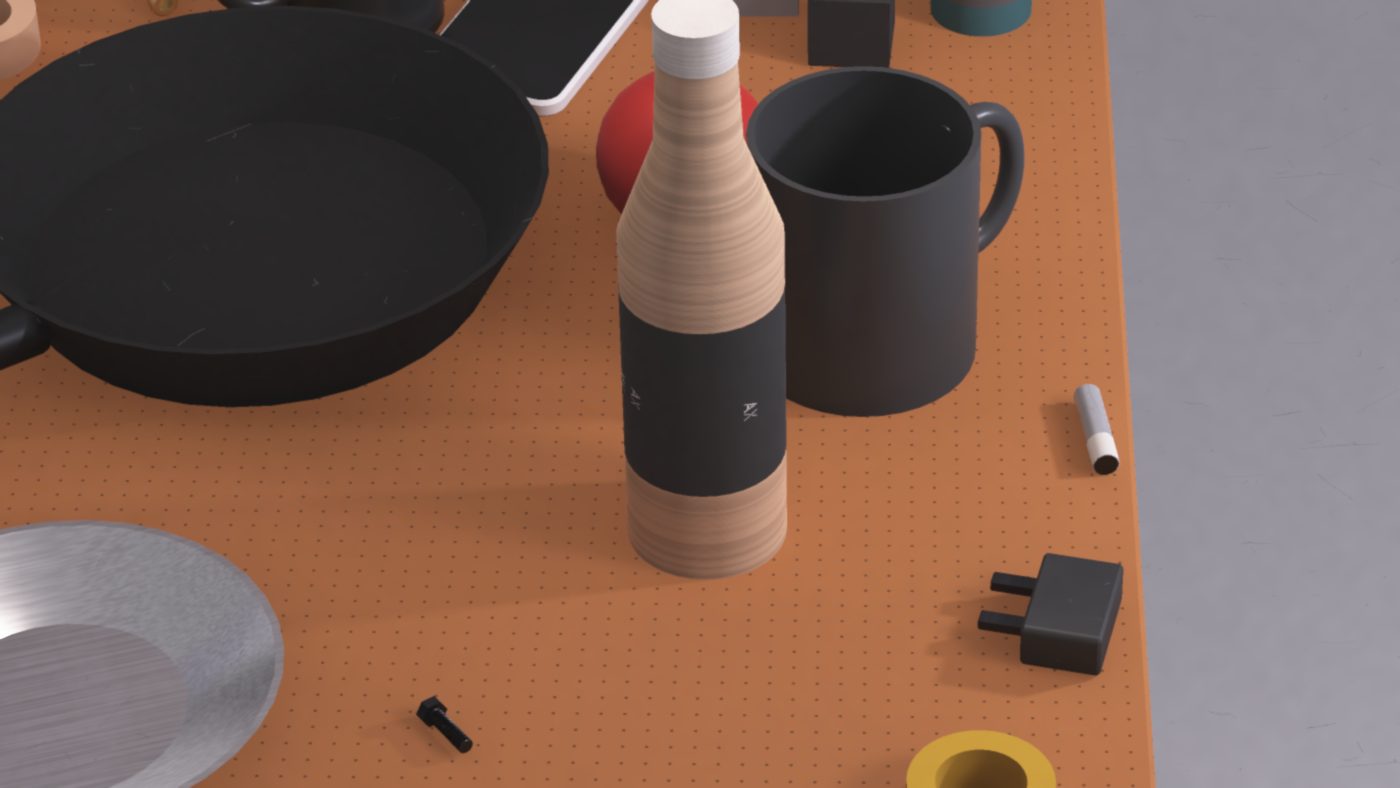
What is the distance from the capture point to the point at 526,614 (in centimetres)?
162.0

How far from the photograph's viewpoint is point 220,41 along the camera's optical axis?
1858mm

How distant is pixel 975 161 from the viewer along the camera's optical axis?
166.7 cm

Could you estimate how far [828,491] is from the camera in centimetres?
167.2

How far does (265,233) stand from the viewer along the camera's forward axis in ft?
5.913

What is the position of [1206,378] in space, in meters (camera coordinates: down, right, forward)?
(-0.010, 0.337, 2.929)

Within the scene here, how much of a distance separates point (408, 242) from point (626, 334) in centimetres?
23.4

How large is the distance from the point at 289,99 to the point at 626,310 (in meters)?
0.336

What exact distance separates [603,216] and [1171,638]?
99.6cm

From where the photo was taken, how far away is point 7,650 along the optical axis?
1.604 meters

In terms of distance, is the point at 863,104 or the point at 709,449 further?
the point at 863,104

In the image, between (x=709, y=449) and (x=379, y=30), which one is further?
(x=379, y=30)

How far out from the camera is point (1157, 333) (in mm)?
2969

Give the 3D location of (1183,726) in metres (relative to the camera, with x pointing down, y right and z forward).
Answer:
(0.201, 0.293, 2.664)

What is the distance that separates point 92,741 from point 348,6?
441 mm

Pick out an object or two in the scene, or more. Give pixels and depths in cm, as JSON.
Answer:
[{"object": "pan", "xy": [258, 202], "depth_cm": 181.9}, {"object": "mug", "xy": [886, 253], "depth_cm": 165.9}]

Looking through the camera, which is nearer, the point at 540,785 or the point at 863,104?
the point at 540,785

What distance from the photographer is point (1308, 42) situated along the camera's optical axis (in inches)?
127.54
